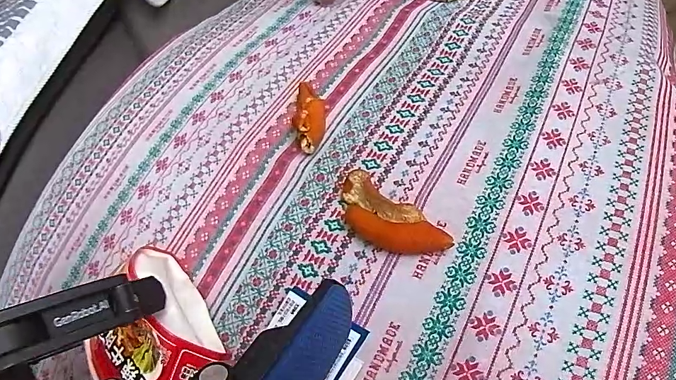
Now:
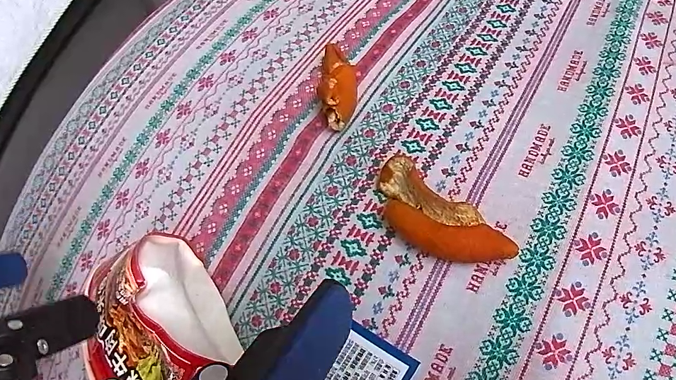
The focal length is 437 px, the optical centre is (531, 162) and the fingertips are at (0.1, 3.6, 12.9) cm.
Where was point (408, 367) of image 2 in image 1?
[359, 336]
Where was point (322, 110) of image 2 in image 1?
[297, 137]
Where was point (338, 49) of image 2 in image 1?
[310, 87]
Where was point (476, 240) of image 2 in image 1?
[420, 235]
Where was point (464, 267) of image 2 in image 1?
[411, 258]
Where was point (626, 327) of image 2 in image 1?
[550, 305]
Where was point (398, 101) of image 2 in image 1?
[360, 128]
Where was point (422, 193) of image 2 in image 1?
[377, 200]
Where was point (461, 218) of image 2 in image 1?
[406, 218]
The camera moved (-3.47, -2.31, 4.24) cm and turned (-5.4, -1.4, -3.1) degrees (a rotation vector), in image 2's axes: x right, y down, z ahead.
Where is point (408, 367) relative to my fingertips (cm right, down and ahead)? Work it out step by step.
Same point in image 1: (359, 336)
Lens distortion: significant, but it mostly cancels in the depth
Without the rotation = (359, 336) rotated by (5.4, 1.4, 3.1) degrees = (369, 280)
Parallax in y = 280 - 367 = -87 px
Pixels from centre = 280 - 162 = 118 px
Depth = (focal length * move down - pixels from centre * move ahead) / parallax = (437 * (-2.31) - 118 * 4.24) / (-87) = (-1009.47 - 500.32) / (-87) = -1509.79 / (-87) = 17.4 cm
Right of the camera ≈ -5.5 cm
Down from the camera ≈ 9.1 cm
From the fingertips = (right, down, depth) - fingertips = (-5.5, 9.1, 17.4) - (0.1, 3.6, 12.9) = (-5.6, 5.5, 4.5) cm
Between the fingers? no
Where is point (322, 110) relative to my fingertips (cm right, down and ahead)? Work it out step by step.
Same point in image 1: (297, 137)
Lens distortion: significant, but it mostly cancels in the depth
Without the rotation = (297, 137) rotated by (5.4, 1.4, 3.1) degrees = (311, 84)
Parallax in y = 84 - 110 = -26 px
Pixels from centre = 84 - 162 = -78 px
Depth = (focal length * move down - pixels from centre * move ahead) / parallax = (437 * (-2.31) - (-78) * 4.24) / (-26) = (-1009.47 - (-330.72)) / (-26) = -678.75 / (-26) = 26.1 cm
Right of the camera ≈ -13.6 cm
Down from the camera ≈ -3.4 cm
From the fingertips = (right, down, depth) - fingertips = (-13.6, -3.4, 26.1) - (0.1, 3.6, 12.9) = (-13.7, -7.0, 13.2) cm
Between the fingers? no
